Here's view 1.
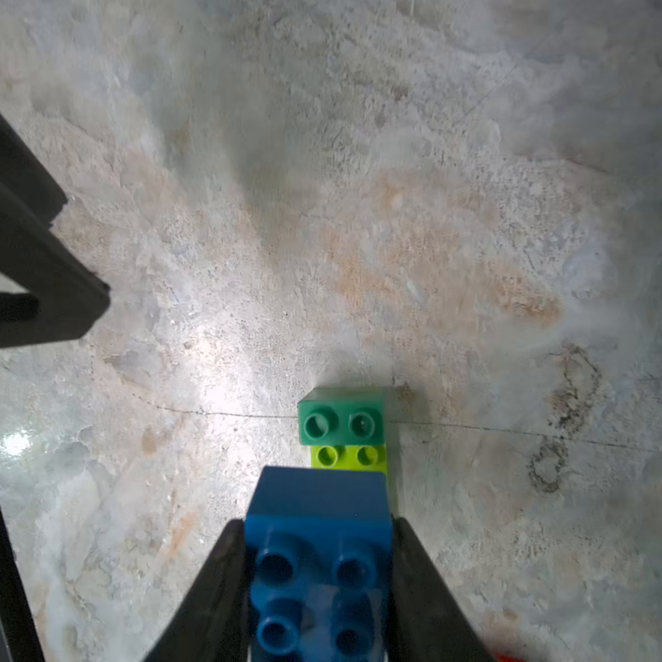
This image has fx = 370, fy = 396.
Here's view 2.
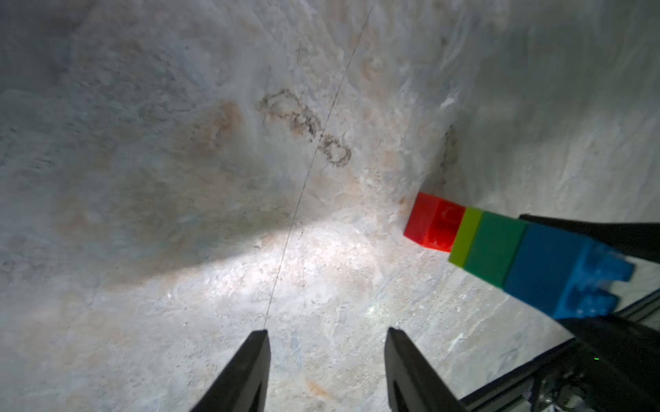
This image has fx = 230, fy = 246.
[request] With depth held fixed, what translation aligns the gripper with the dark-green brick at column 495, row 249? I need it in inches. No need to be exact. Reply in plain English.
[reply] 3 in to the right and 1 in up in the end effector's frame.
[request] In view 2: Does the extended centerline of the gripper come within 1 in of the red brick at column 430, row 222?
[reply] No.
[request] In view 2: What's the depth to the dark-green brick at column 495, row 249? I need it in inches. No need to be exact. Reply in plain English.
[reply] 5 in from the camera.
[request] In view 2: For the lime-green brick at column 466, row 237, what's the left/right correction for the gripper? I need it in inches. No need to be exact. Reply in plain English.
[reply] My estimate is 3 in to the right.
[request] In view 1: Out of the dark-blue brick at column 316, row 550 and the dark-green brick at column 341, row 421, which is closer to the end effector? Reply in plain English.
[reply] The nearer one: the dark-blue brick.
